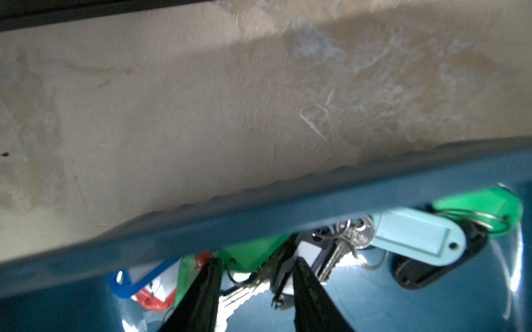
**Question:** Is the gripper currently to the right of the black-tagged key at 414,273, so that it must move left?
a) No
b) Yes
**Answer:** a

